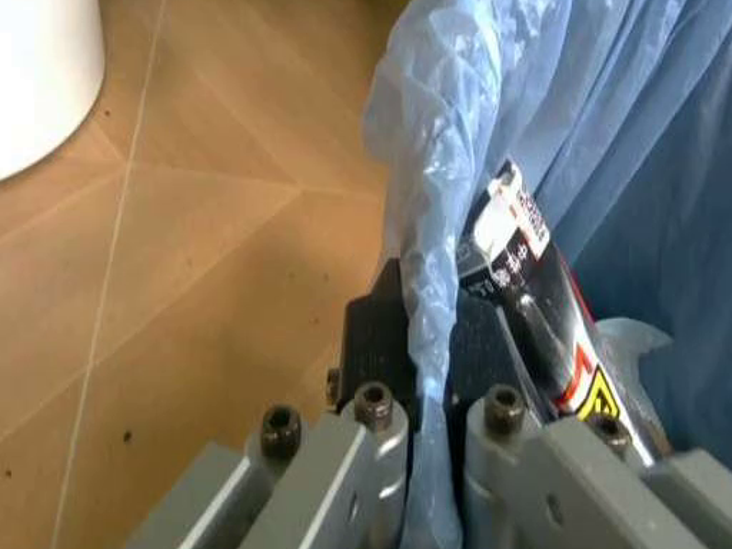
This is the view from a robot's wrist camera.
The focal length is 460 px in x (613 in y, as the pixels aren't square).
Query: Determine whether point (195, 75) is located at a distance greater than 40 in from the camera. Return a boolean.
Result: false
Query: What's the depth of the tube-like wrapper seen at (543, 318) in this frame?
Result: about 5.6 in
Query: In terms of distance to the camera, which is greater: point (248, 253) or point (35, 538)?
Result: point (248, 253)
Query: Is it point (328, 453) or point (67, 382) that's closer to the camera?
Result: point (328, 453)
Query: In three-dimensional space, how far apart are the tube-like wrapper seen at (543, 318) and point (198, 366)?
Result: about 15.2 in
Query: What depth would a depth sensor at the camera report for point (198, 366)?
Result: about 17.9 in
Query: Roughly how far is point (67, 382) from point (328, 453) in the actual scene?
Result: about 17.0 in
